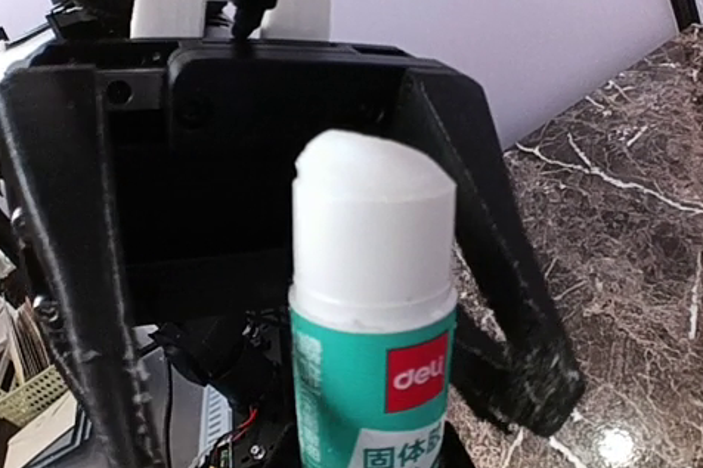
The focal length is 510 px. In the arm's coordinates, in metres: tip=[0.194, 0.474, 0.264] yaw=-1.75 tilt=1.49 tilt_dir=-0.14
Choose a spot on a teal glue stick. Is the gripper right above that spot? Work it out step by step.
Teal glue stick: pixel (374, 201)
Spot straight below the gripper: below the image
Error right in the image: about 0.031 m
Error up in the image: about -0.008 m, after correcting for the viewing angle (in raw pixels, the point is above the landing spot)
Image right, in the arm's axes = (cos(yaw), sin(yaw)) = (cos(-1.75), sin(-1.75)) = (-0.178, -0.984)
Image up, in the arm's axes = (-sin(yaw), cos(yaw)) = (0.984, -0.178)
Move = error right * image right + error up * image up = 0.031 * (-0.178, -0.984) + (-0.008) * (0.984, -0.178) = (-0.013, -0.029) m
Goal = tip + move = (0.194, 0.474) + (-0.013, -0.029) = (0.181, 0.445) m
Distance to move = sqrt((-0.013)^2 + (-0.029)^2) = 0.032 m
Lined up (within 0.02 m)? 0.032 >= 0.02, so no
